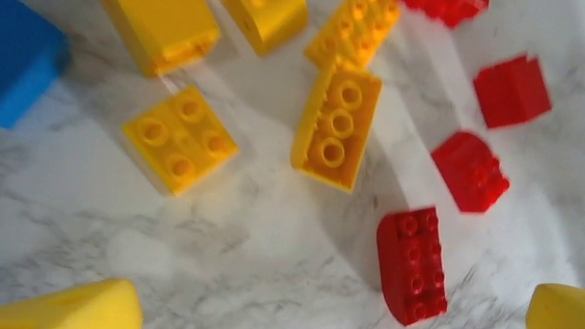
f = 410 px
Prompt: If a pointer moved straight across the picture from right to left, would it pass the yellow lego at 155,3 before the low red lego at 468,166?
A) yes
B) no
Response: B)

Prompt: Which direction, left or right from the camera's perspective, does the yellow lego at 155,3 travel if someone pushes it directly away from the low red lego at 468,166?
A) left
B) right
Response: A)

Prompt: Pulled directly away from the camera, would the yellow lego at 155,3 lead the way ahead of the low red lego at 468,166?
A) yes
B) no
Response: B)

